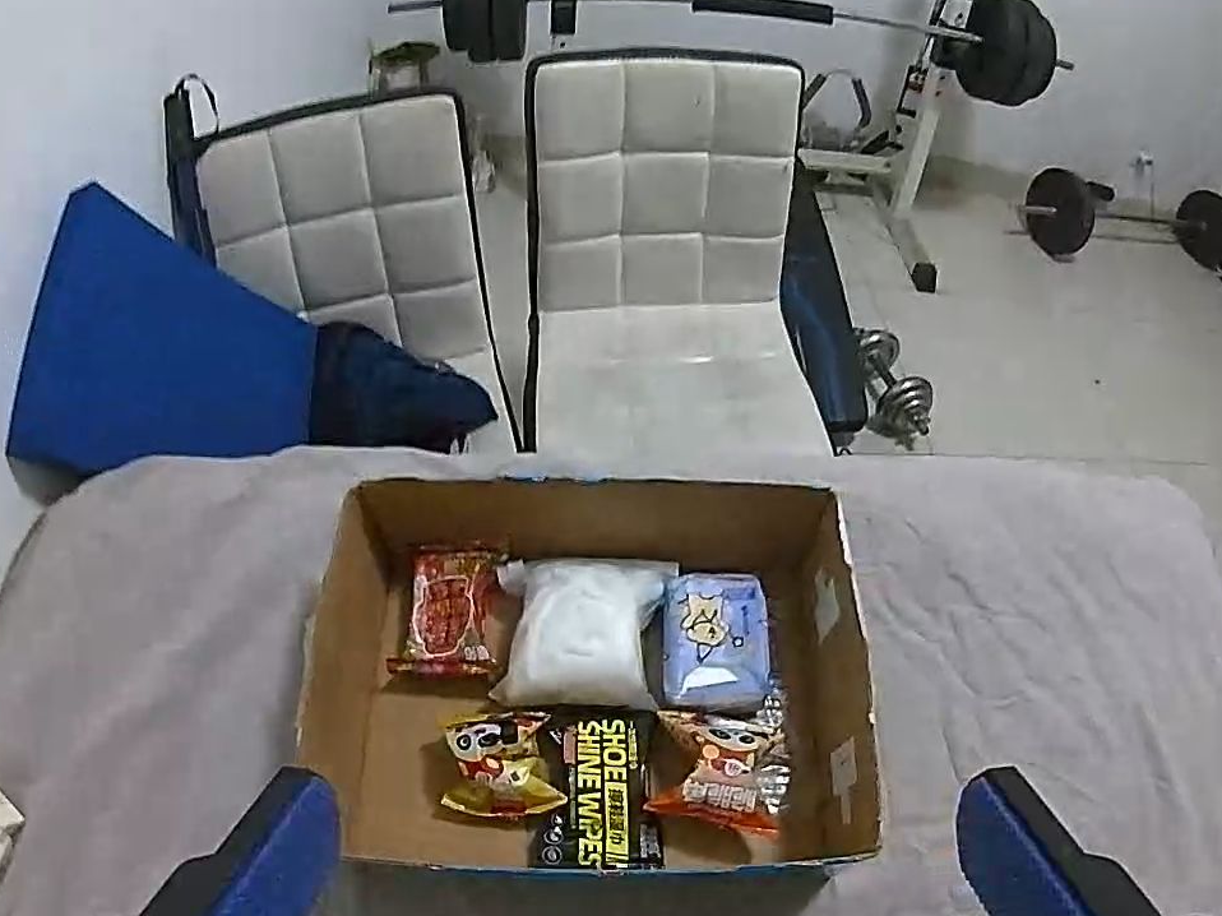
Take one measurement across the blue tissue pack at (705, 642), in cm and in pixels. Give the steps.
Real size ≈ 7.3 cm
Edges: (662, 642), (768, 642)
Size in pixels = 768 − 662 = 106 px
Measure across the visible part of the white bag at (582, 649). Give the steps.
Real size ≈ 10.0 cm
Edges: (580, 704), (588, 559)
Size in pixels = √((588 − 580)² + (704 − 559)²) = 145 px
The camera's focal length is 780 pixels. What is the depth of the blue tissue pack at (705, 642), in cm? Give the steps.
Distance = focal length × real size ÷ size in pixels = 780 × 7.3 ÷ 106 = 53.7 cm
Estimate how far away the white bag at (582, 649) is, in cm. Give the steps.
Distance = focal length × real size ÷ size in pixels = 780 × 10.0 ÷ 145 = 53.8 cm
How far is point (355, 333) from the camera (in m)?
1.00
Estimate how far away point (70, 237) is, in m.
0.56
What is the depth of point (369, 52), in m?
1.57
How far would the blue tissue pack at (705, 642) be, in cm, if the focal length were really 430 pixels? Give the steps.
Distance = focal length × real size ÷ size in pixels = 430 × 7.3 ÷ 106 = 29.6 cm
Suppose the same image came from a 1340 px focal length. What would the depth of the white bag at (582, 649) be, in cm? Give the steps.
Distance = focal length × real size ÷ size in pixels = 1340 × 10.0 ÷ 145 = 92.4 cm
